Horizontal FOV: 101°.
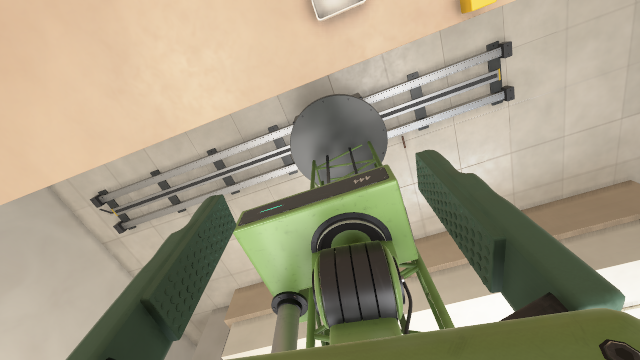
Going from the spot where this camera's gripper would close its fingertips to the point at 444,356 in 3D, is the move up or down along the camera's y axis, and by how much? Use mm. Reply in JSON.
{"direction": "down", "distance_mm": 19}

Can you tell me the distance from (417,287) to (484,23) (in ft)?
4.871

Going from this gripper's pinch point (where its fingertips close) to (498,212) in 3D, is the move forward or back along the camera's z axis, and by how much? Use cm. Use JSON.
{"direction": "back", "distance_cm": 6.5}

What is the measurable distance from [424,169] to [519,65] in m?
1.741

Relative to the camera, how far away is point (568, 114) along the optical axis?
4.982 ft

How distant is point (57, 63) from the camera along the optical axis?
637 millimetres

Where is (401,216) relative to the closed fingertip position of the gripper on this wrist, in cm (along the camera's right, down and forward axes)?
(16.4, 6.7, 38.8)

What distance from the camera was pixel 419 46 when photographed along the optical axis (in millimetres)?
1372

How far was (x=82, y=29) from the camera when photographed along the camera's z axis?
1.985ft

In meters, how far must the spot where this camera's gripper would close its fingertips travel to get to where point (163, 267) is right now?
0.079

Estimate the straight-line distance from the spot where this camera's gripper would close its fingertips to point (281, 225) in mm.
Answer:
417

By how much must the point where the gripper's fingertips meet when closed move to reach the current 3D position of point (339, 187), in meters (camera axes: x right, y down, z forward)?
(0.040, 0.009, 0.403)

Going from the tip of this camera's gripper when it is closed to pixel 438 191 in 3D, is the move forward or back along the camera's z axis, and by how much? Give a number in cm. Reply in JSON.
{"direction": "back", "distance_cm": 3.4}

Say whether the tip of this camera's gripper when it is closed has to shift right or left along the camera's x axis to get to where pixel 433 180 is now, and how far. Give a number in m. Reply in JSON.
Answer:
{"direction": "right", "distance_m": 0.049}

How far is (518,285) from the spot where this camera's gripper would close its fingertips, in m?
0.094

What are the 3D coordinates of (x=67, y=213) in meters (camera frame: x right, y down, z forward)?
(-1.713, 0.227, 1.804)

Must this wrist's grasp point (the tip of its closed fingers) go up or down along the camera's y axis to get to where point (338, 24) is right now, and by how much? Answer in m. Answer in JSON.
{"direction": "up", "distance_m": 0.355}

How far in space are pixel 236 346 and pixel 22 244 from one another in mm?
1382

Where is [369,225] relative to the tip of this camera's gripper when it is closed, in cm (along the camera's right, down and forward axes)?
(10.1, 8.6, 39.5)

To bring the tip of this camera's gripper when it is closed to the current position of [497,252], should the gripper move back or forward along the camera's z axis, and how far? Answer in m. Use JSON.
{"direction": "back", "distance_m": 0.071}
